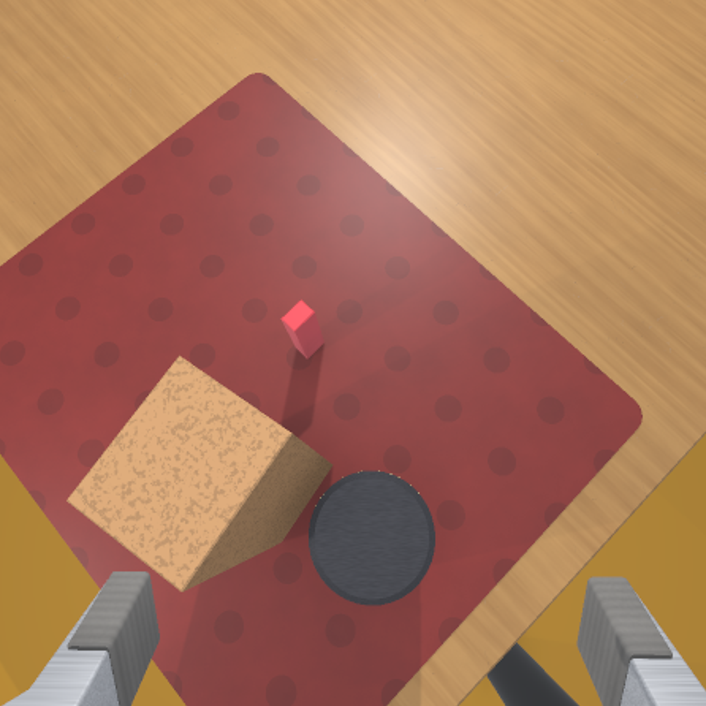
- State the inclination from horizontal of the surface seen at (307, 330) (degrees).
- about 89°
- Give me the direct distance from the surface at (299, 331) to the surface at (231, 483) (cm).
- about 19 centimeters
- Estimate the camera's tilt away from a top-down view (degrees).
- about 15°
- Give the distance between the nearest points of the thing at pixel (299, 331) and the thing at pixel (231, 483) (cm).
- about 6 centimeters
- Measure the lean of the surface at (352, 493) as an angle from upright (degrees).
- about 90°
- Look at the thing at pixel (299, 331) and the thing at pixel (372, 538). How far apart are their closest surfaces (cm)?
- about 11 centimeters
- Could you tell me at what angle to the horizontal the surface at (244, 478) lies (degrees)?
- about 0°
